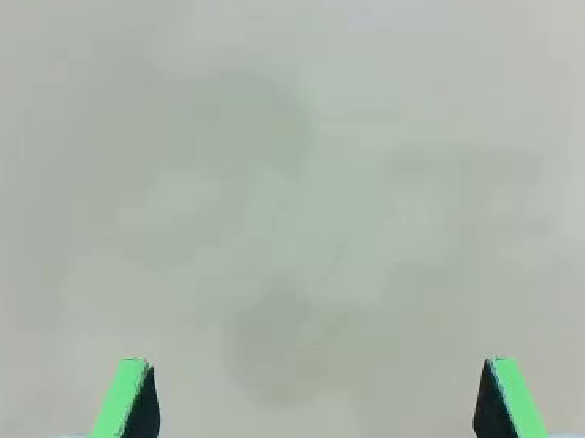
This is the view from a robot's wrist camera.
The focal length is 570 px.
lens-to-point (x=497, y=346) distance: 275 mm
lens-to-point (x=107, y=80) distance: 261 mm
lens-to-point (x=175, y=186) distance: 260 mm
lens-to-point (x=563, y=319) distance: 284 mm
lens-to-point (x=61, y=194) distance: 251 mm
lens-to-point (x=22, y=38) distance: 256 mm
